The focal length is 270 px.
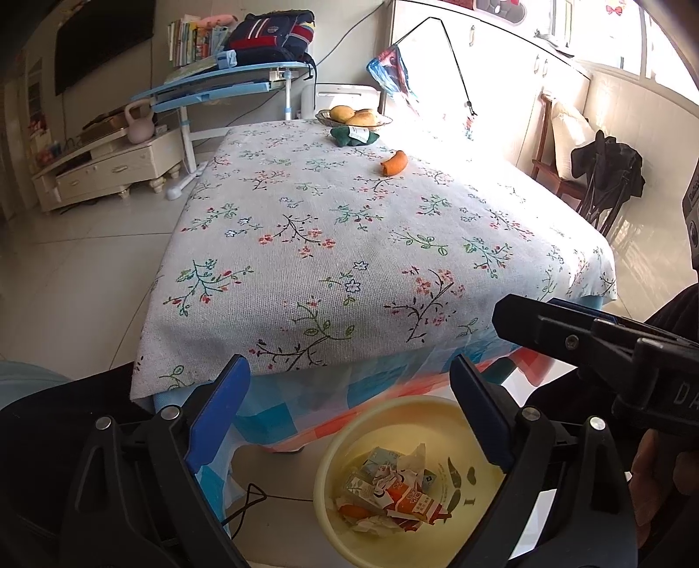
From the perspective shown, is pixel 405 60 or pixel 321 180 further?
pixel 405 60

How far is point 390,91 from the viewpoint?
948 millimetres

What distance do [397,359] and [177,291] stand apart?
0.17 meters

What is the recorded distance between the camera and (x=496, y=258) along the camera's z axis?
0.18 meters

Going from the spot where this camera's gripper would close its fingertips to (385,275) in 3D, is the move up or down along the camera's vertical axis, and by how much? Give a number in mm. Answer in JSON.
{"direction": "up", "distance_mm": 40}

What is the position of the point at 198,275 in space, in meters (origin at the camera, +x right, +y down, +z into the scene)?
(-0.093, -0.005, 0.149)

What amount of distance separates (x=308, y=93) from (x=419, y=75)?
51.2cm

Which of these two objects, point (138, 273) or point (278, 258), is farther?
point (138, 273)

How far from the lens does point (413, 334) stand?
16.7cm

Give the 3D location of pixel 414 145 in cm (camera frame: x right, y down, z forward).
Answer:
(10.9, -22.7, 39.2)

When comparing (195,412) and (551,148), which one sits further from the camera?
(551,148)

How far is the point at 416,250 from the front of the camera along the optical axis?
17.9 cm

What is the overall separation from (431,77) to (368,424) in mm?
1315

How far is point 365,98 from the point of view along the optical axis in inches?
40.09

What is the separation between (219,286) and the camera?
0.14 meters

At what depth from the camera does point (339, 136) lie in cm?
34.6

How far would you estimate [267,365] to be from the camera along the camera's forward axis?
5.73 inches

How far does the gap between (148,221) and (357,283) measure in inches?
50.23

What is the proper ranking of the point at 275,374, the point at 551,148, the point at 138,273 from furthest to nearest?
the point at 551,148
the point at 138,273
the point at 275,374

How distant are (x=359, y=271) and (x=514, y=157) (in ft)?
5.02

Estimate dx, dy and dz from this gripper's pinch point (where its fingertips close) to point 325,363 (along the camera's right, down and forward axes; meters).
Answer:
(-0.013, 0.013, 0.025)

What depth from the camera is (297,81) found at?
96.5 cm

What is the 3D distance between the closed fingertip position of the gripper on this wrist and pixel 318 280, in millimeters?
47

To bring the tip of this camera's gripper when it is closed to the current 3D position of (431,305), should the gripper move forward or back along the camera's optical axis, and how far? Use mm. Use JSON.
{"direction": "forward", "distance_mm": 29}

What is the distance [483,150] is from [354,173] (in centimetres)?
33.8

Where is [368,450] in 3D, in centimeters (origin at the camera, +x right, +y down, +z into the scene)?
(3.5, 29.0, 40.5)

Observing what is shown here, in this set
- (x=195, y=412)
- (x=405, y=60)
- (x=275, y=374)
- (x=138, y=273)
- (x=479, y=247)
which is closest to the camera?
(x=195, y=412)
